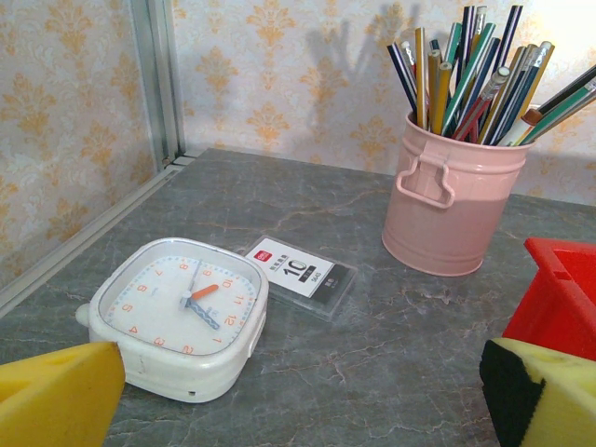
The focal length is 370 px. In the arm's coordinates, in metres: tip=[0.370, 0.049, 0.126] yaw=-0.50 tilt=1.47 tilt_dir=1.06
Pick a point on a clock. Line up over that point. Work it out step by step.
Clock: pixel (177, 312)
Going straight down, the gripper lands: below the image
Offset right in the image ≈ -0.065 m
Offset up in the image ≈ 0.091 m
Image right, in the arm's axes = (cos(yaw), sin(yaw)) = (cos(-0.50), sin(-0.50)) = (0.878, -0.479)
Image up, in the arm's axes = (-sin(yaw), cos(yaw)) = (0.479, 0.878)
Move = offset right × image right + offset up × image up = -0.065 × (0.878, -0.479) + 0.091 × (0.479, 0.878) = (-0.013, 0.111) m
New position = tip + move = (0.370, 0.049) + (-0.013, 0.111) = (0.357, 0.160) m
Length of the move = √((-0.013)² + 0.111²) = 0.112 m
Lined up before moving (within 0.02 m)? 0.112 ≥ 0.02, so no
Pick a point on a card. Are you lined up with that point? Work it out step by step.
Card: pixel (300, 277)
Going straight down, the gripper lands: below the image
Offset right in the image ≈ 0.009 m
Offset up in the image ≈ 0.155 m
Image right, in the arm's axes = (cos(yaw), sin(yaw)) = (cos(-0.50), sin(-0.50)) = (0.878, -0.479)
Image up, in the arm's axes = (-sin(yaw), cos(yaw)) = (0.479, 0.878)
Move = offset right × image right + offset up × image up = 0.009 × (0.878, -0.479) + 0.155 × (0.479, 0.878) = (0.082, 0.132) m
New position = tip + move = (0.370, 0.049) + (0.082, 0.132) = (0.452, 0.181) m
Length of the move = √(0.082² + 0.132²) = 0.155 m
Lined up (within 0.02 m)? 0.155 ≥ 0.02, so no
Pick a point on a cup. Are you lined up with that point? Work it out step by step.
Cup: pixel (456, 214)
Going straight down, the gripper lands: below the image
Offset right in the image ≈ 0.122 m
Offset up in the image ≈ 0.176 m
Image right, in the arm's axes = (cos(yaw), sin(yaw)) = (cos(-0.50), sin(-0.50)) = (0.878, -0.479)
Image up, in the arm's axes = (-sin(yaw), cos(yaw)) = (0.479, 0.878)
Move = offset right × image right + offset up × image up = 0.122 × (0.878, -0.479) + 0.176 × (0.479, 0.878) = (0.191, 0.096) m
New position = tip + move = (0.370, 0.049) + (0.191, 0.096) = (0.561, 0.145) m
Length of the move = √(0.191² + 0.096²) = 0.214 m
Lined up (within 0.02 m)? 0.214 ≥ 0.02, so no
